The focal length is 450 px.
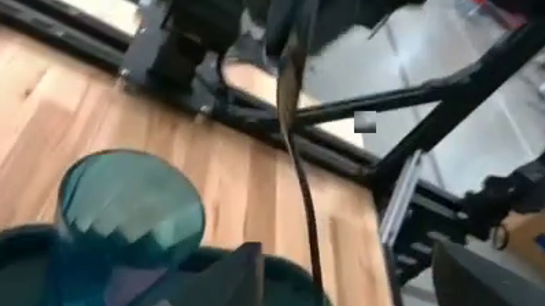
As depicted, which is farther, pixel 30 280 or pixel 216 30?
pixel 216 30

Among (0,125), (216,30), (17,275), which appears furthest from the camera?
(216,30)

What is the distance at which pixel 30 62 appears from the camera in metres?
0.55

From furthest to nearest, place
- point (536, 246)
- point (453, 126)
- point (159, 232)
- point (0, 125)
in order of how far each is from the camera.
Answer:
1. point (536, 246)
2. point (453, 126)
3. point (0, 125)
4. point (159, 232)

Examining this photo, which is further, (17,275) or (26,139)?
(26,139)

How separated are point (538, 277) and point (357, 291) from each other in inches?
111.44

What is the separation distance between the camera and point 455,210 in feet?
2.65

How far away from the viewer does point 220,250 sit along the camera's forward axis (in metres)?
0.48

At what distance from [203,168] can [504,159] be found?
3.85 metres

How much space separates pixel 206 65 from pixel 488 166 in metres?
3.40

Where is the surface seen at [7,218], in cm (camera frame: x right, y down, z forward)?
(-23.2, 5.9, 40.8)

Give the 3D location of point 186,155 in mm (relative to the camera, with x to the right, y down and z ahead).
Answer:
(-107, 4, 577)

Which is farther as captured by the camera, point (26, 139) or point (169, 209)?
point (26, 139)

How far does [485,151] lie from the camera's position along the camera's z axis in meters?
3.65

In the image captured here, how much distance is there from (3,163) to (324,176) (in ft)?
1.39

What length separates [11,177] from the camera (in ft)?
1.44

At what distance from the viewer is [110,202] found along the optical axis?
0.29 meters

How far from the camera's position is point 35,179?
449 millimetres

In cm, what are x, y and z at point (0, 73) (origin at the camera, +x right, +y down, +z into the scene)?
(-29.2, -8.5, 51.4)

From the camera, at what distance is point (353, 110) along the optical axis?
2.085 feet

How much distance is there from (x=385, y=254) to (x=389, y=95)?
0.769 feet

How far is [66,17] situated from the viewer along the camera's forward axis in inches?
23.90

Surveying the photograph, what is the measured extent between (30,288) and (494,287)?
39.5 centimetres
